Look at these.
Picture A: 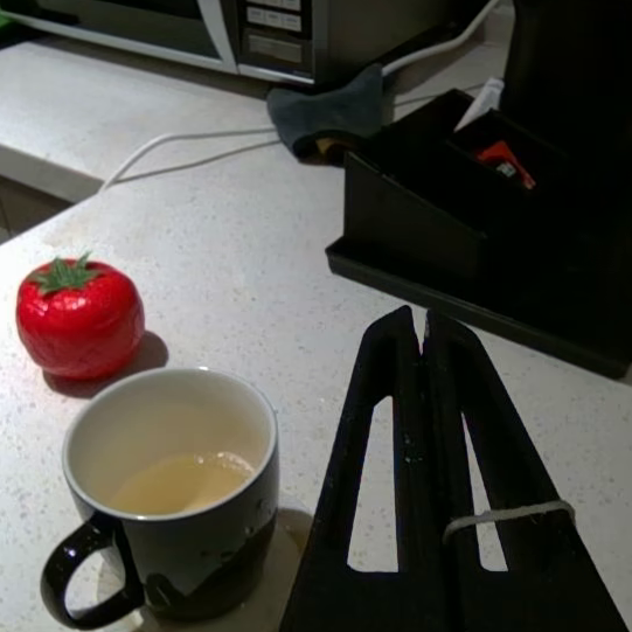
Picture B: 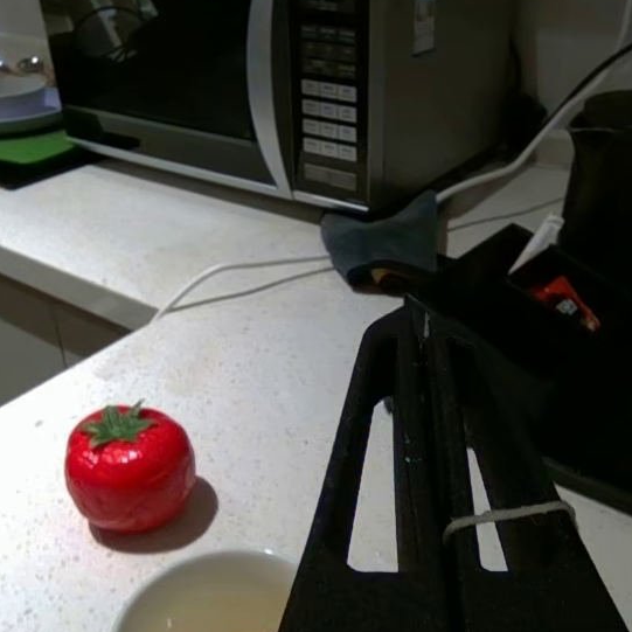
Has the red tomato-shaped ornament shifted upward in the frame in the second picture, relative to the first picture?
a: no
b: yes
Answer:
a
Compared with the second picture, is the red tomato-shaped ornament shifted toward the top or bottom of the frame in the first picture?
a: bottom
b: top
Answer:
b
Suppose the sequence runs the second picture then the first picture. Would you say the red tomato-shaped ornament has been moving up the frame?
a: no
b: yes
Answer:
b
